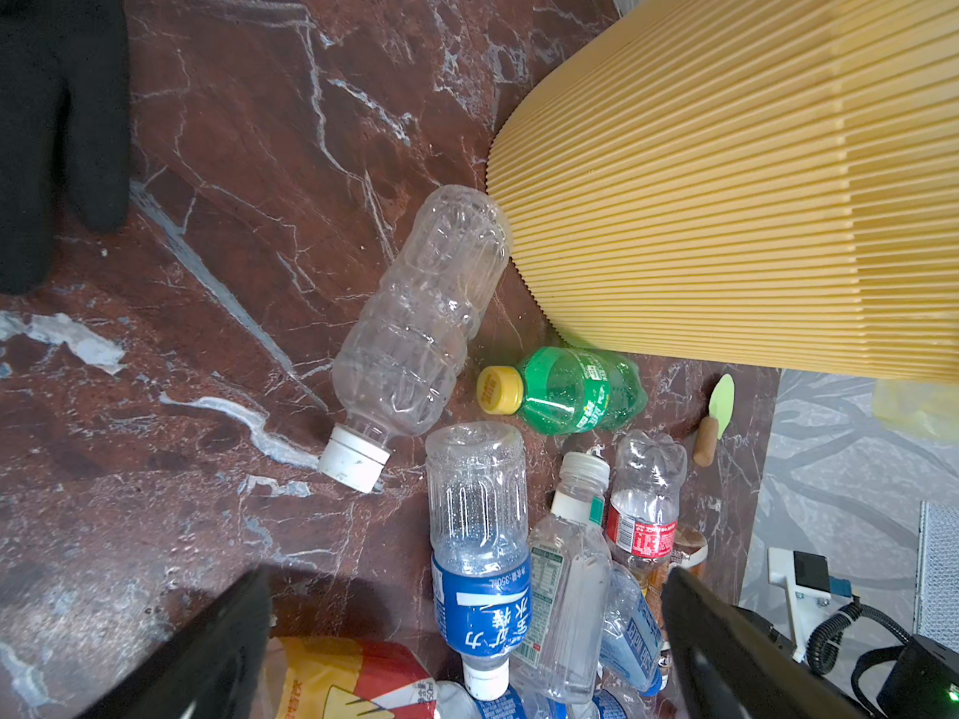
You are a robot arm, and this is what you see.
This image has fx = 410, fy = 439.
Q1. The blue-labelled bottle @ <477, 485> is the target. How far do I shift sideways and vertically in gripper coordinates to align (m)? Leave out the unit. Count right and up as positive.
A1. [0.009, -0.077]

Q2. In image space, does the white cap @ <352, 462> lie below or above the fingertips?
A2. above

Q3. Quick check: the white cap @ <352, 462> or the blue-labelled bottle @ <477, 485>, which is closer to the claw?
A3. white cap

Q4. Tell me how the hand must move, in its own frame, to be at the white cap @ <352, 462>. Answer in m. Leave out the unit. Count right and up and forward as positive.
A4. [-0.052, -0.041, 0.095]

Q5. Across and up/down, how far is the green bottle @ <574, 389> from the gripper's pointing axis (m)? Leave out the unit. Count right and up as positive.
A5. [0.077, -0.053]

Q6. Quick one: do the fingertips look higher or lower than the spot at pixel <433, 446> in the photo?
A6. lower

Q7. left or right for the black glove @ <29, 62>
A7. left

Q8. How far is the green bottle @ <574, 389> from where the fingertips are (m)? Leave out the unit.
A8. 0.203

